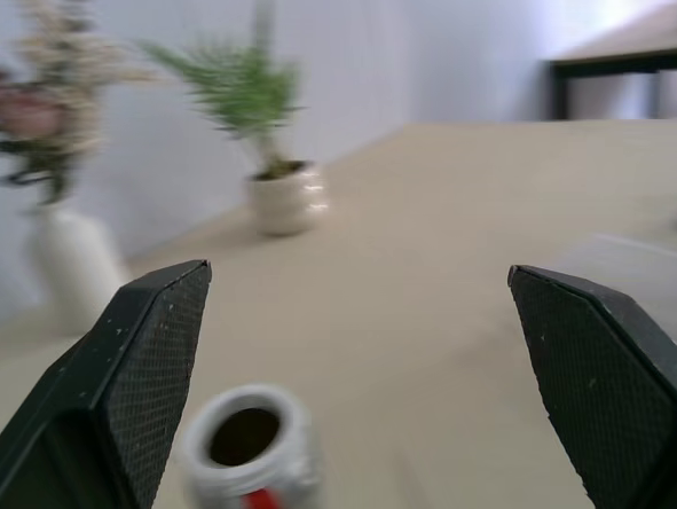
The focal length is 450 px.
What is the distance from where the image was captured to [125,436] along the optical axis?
63 millimetres

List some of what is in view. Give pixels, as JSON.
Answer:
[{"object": "jar", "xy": [249, 454]}]

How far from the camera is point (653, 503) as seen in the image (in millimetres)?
63

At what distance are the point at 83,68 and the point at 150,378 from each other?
0.432 metres

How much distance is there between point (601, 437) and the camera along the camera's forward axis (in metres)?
0.071

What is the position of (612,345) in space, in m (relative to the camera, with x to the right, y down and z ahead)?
(0.042, 0.014, 0.070)

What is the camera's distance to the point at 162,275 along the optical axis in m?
0.085

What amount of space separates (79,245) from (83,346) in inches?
18.91

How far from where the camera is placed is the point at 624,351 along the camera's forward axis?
0.067 meters

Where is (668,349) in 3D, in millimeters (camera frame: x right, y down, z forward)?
(47, 14, 65)

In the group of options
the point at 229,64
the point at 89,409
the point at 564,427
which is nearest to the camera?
the point at 89,409

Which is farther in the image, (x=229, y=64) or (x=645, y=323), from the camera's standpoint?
(x=229, y=64)

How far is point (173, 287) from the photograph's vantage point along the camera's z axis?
80 mm

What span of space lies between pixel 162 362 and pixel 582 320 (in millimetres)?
70

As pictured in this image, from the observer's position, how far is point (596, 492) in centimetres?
7.2

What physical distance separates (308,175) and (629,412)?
0.570 m

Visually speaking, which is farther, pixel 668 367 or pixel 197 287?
pixel 197 287

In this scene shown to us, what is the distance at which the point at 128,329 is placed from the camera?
67 millimetres
